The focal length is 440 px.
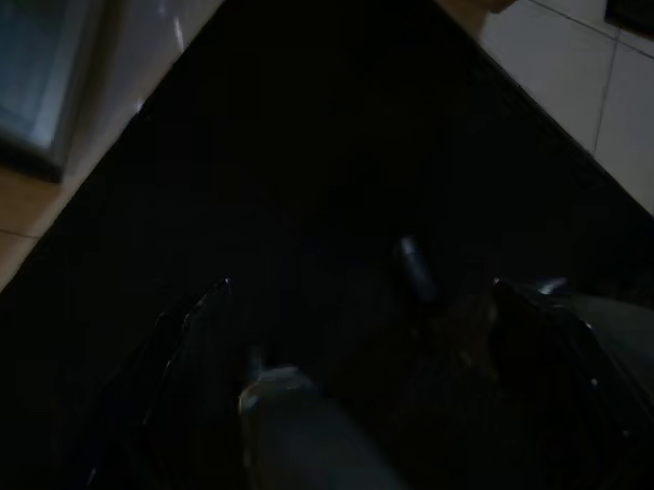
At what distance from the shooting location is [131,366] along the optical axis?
7.6 centimetres

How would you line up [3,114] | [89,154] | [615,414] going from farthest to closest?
1. [89,154]
2. [3,114]
3. [615,414]

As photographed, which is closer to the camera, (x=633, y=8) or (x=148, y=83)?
(x=148, y=83)

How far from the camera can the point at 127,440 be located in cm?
6.4

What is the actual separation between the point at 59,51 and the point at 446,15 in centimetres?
56.7

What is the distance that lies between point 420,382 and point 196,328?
0.628 m

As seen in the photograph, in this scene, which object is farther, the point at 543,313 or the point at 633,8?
the point at 633,8

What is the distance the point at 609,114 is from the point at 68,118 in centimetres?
88.6

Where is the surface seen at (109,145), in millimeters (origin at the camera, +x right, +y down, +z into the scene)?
(-277, -127, 551)

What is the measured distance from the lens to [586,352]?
0.248ft

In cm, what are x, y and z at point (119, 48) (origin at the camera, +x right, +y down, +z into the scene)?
(-26.9, -25.6, 55.7)

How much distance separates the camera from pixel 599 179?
0.797 meters

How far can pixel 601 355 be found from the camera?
7.5cm

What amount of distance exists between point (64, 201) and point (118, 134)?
10.7 cm

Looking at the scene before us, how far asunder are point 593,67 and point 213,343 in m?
0.934

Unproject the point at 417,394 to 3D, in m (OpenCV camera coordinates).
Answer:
(0.139, 0.228, 0.657)

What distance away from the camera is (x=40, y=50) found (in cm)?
43.9

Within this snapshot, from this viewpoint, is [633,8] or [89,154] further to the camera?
[633,8]

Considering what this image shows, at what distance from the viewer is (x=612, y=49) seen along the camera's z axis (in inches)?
31.50

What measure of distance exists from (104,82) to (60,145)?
119mm

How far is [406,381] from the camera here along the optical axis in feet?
2.141

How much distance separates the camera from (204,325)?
0.294 feet

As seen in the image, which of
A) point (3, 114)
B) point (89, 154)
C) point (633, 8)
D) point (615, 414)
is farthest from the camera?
point (633, 8)
